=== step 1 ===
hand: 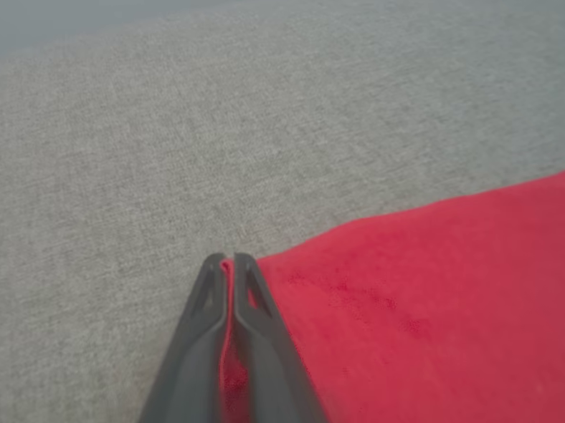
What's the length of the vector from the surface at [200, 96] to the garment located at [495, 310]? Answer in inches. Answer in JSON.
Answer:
{"answer_in": 5.0}
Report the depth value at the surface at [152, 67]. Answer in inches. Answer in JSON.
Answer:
{"answer_in": 6.4}
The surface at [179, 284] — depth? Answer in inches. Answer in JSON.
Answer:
{"answer_in": 3.8}
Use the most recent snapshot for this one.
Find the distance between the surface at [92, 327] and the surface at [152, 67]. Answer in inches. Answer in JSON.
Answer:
{"answer_in": 4.9}
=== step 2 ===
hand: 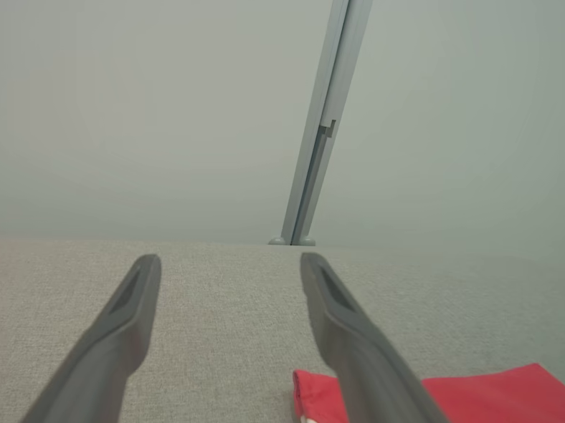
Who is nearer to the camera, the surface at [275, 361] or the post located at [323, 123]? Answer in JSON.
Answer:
{"answer": "surface at [275, 361]"}
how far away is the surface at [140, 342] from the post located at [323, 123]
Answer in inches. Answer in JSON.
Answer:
{"answer_in": 27.1}
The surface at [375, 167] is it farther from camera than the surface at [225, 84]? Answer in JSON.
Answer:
{"answer": true}
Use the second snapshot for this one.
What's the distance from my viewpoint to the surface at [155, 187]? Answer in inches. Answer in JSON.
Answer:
{"answer_in": 25.4}
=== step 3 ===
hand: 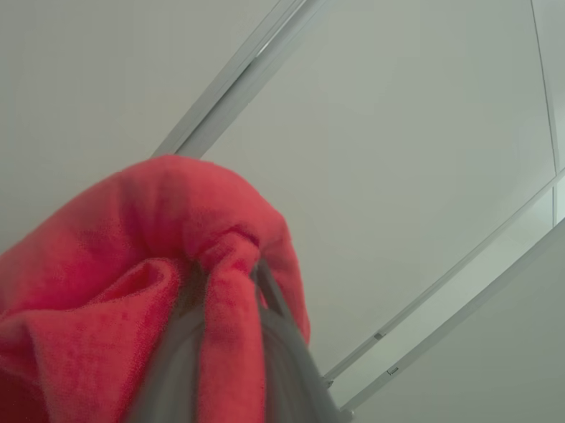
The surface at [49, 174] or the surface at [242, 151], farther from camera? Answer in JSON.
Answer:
{"answer": "surface at [242, 151]"}
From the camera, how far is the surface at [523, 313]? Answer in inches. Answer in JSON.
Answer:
{"answer_in": 43.9}
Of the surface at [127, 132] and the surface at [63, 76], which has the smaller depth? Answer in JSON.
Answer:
{"answer": "surface at [63, 76]"}
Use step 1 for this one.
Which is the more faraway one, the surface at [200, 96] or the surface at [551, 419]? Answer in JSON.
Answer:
{"answer": "surface at [200, 96]"}
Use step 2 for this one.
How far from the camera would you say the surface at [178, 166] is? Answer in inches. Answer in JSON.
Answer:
{"answer_in": 25.4}
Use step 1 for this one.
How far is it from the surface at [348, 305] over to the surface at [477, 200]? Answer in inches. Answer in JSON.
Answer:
{"answer_in": 2.3}
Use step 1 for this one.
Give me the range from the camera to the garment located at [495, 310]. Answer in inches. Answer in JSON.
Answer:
{"answer_in": 3.7}
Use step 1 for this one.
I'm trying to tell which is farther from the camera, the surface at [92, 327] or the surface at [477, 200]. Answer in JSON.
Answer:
{"answer": "surface at [477, 200]"}
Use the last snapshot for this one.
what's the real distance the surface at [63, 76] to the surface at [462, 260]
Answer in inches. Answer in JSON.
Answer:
{"answer_in": 49.6}
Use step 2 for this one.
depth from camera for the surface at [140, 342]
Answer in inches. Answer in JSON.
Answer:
{"answer_in": 2.9}
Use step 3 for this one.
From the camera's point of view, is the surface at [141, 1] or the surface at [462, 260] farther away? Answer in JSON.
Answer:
{"answer": "surface at [462, 260]"}
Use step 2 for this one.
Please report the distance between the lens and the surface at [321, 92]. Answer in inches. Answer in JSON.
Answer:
{"answer_in": 27.1}
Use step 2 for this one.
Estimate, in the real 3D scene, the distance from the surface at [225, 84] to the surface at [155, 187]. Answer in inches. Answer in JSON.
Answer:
{"answer_in": 8.8}
